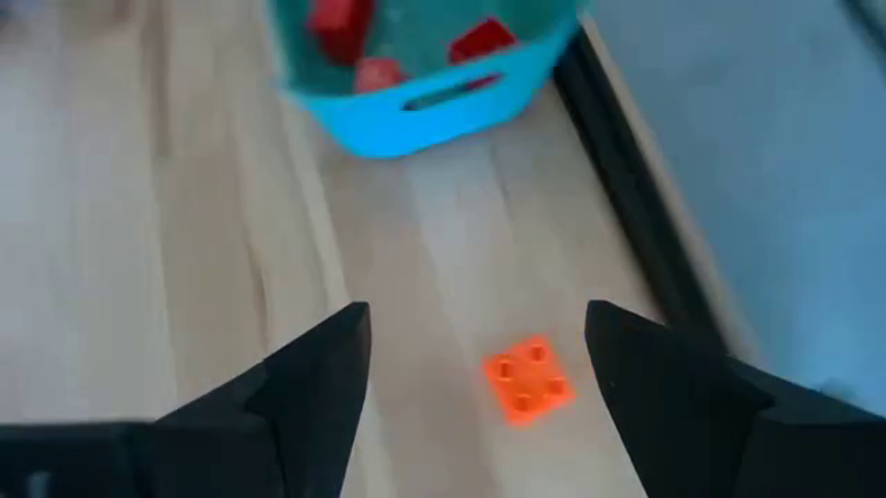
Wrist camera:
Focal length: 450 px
Seen from the wrist camera, if a straight sideways move brings the gripper against the red block located at column 339, row 21, which side of the red block located at column 339, row 21, left or right, stays untouched?
left

On a round trip from its current spot to the red block located at column 339, row 21 and back, does the gripper's return leg head left in the camera view?
no

